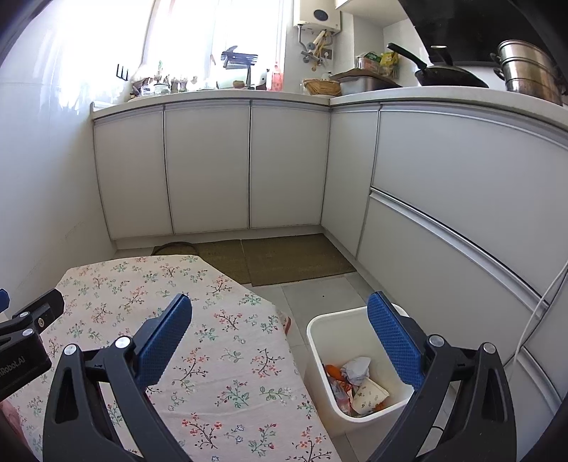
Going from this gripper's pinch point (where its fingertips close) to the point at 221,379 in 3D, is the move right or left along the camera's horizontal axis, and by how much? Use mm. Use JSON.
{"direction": "left", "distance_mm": 89}

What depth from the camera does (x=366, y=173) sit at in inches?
31.38

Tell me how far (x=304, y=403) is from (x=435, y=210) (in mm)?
561

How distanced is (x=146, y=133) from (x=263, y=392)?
106.8 centimetres

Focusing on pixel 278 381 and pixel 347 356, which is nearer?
pixel 278 381

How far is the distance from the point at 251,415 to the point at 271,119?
1065 millimetres

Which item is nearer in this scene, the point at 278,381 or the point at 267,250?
the point at 278,381

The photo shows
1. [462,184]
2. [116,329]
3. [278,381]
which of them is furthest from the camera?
[462,184]

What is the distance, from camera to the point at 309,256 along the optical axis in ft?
3.62

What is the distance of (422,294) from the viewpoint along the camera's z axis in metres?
0.55

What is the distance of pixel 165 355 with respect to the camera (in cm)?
7.4

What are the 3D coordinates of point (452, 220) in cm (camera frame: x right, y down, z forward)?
(44.7, -3.8, 43.7)

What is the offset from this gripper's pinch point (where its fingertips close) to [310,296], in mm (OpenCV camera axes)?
(121, 207, 708)

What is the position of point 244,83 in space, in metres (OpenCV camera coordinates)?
(-0.222, -0.951, 1.123)

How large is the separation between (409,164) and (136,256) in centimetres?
130.9

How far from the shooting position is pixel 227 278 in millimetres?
510

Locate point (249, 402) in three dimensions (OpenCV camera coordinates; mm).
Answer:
(-43, 236, 240)

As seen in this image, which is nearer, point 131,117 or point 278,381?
point 278,381

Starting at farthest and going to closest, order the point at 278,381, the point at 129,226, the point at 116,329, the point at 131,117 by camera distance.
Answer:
the point at 129,226 → the point at 131,117 → the point at 116,329 → the point at 278,381

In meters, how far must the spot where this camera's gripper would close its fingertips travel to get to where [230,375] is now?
0.24

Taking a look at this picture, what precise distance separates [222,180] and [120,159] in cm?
54.7

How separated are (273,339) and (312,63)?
177.2cm

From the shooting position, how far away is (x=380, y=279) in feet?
2.50

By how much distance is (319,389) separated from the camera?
0.28 meters

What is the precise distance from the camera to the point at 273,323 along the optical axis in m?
0.39

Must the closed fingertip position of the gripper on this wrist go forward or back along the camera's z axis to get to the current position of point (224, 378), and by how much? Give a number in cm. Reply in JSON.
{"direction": "forward", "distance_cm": 14.4}

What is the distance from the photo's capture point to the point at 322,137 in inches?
40.64
